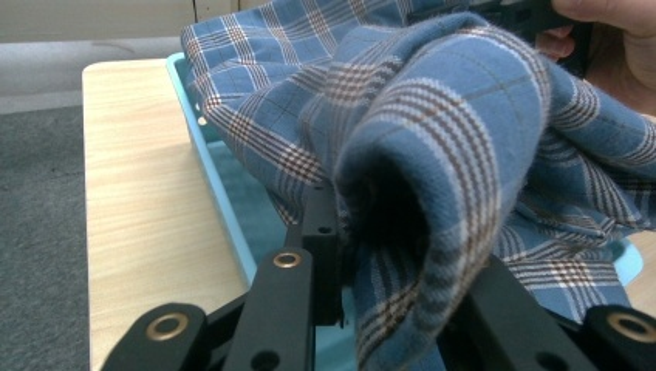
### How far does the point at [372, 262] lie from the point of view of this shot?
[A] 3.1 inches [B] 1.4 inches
[A]

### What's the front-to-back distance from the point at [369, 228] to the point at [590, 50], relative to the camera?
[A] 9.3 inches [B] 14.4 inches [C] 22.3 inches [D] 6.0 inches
[D]

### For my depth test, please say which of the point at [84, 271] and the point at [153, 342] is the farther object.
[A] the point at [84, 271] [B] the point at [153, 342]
[A]

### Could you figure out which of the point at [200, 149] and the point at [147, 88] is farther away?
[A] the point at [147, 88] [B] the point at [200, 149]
[A]

